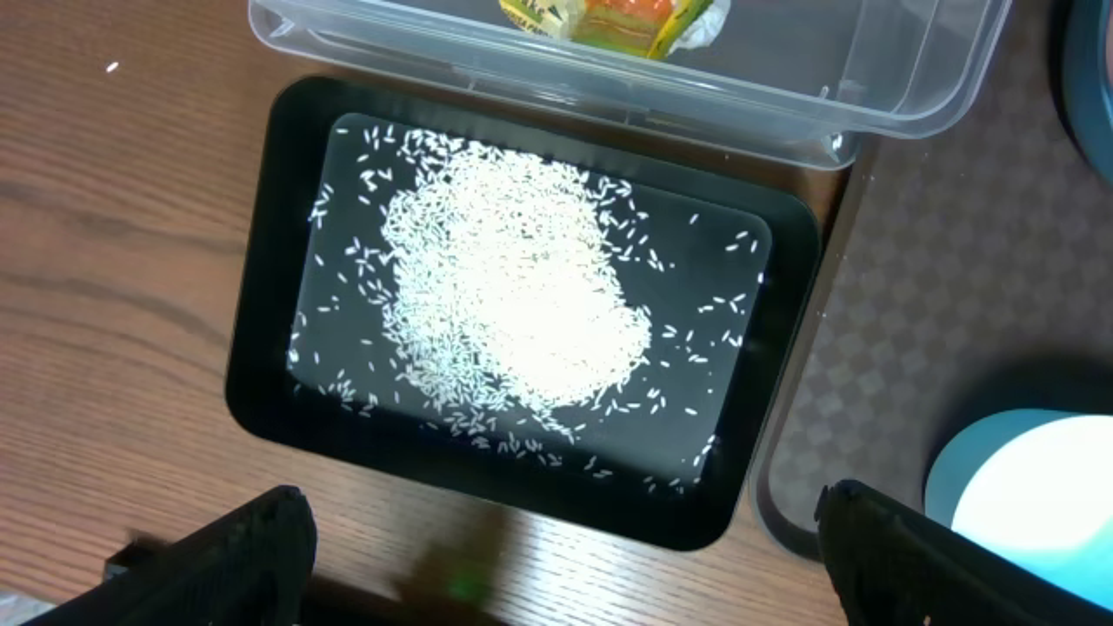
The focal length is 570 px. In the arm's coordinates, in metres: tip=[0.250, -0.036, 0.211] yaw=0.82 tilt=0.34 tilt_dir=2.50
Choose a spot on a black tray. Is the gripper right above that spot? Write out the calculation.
Black tray: at (673, 515)
Where the gripper would land: (574, 326)
Gap right in the picture ~ 0.057 m
Gap up in the picture ~ -0.105 m
Picture right, in the arm's axes = (cos(yaw), sin(yaw)) = (cos(0.82), sin(0.82)) = (0.682, 0.731)
Picture up, in the arm's axes = (-sin(yaw), cos(yaw)) = (-0.731, 0.682)
Move = gap right * picture right + gap up * picture up = 0.057 * (0.682, 0.731) + (-0.105) * (-0.731, 0.682) = (0.116, -0.030) m
Goal = tip + move = (0.250, -0.036) + (0.116, -0.030) = (0.366, -0.066) m
Distance to move = sqrt(0.116**2 + (-0.030)**2) = 0.120 m
Lined up (within 0.02 m)? 0.120 >= 0.02, so no
